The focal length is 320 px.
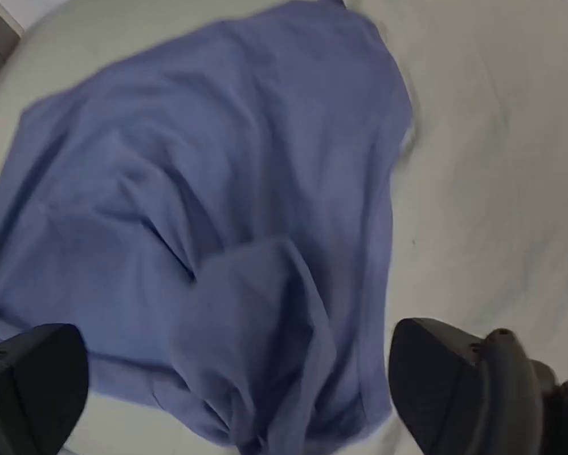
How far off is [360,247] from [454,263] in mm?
71

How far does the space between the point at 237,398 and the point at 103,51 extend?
588 millimetres

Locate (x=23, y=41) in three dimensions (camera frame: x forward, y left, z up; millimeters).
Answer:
(756, 916, 643)

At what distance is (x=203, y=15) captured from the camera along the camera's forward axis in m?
0.407

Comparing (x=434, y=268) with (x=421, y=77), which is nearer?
(x=434, y=268)

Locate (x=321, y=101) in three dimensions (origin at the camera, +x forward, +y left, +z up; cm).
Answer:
(26.9, -3.5, 10.9)

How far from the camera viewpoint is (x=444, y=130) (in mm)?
249

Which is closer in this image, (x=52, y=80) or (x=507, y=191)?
(x=507, y=191)

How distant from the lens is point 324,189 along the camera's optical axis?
0.216 m

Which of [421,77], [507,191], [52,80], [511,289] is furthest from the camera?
[52,80]

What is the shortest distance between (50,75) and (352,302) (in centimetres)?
70.0

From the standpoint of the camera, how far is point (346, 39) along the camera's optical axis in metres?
0.288

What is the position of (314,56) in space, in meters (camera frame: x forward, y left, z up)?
(0.289, -0.035, 0.167)

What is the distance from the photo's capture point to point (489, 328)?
190mm

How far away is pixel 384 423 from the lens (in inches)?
7.34

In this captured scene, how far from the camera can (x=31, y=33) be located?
759mm

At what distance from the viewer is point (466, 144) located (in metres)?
0.240

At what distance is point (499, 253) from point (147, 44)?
523 mm

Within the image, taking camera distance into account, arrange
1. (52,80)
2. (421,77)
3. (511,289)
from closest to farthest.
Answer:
(511,289), (421,77), (52,80)

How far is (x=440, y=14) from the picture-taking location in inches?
11.61

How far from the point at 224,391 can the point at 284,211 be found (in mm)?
117

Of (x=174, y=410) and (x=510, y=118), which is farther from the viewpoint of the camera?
(x=510, y=118)

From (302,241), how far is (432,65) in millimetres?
224
